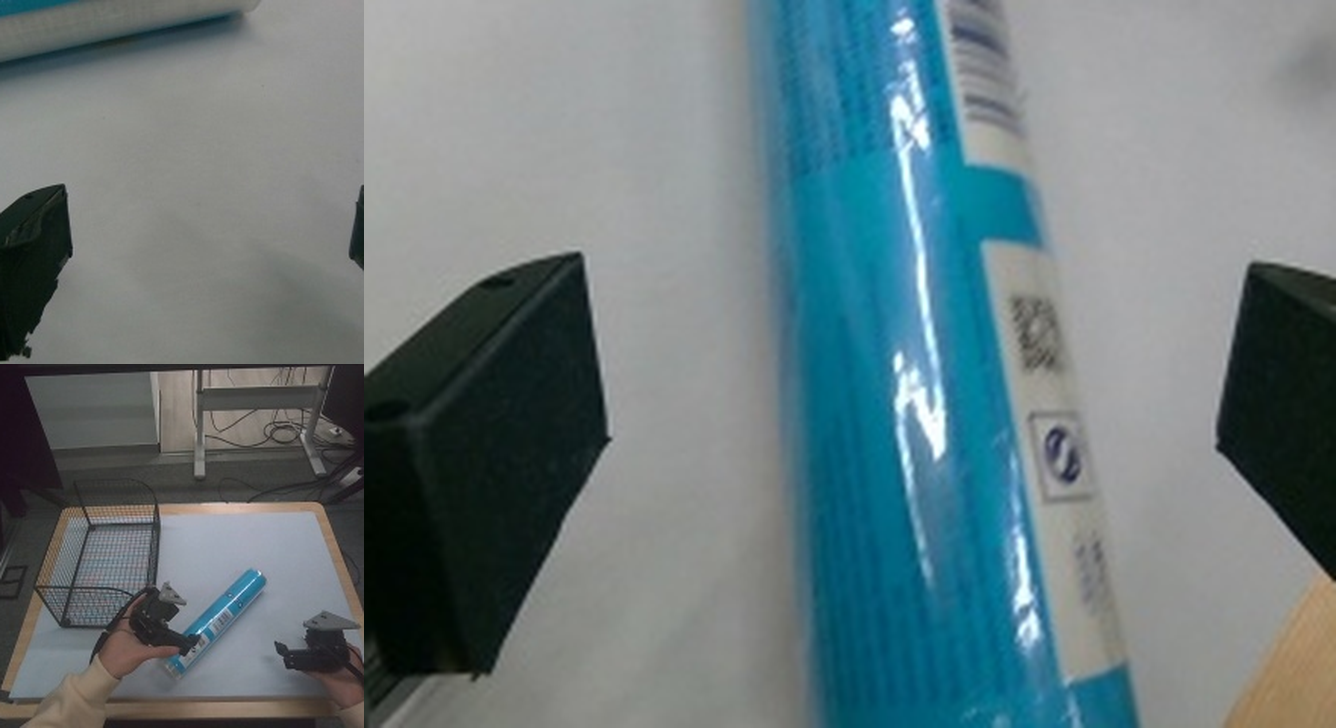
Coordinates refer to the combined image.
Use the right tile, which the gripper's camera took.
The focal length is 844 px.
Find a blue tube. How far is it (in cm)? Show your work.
Position in the image: (915, 311)
Endpoints: (796, 353), (1059, 312)
Size in pixels = √((1059 − 796)² + (353 − 312)²) = 266 px
Physical size ≈ 4.9 cm
Distance = focal length × physical size ÷ size in pixels = 844 × 4.9 ÷ 266 = 15.5 cm
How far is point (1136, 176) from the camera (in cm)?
22.4
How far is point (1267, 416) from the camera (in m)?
0.095
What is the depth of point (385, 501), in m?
0.069
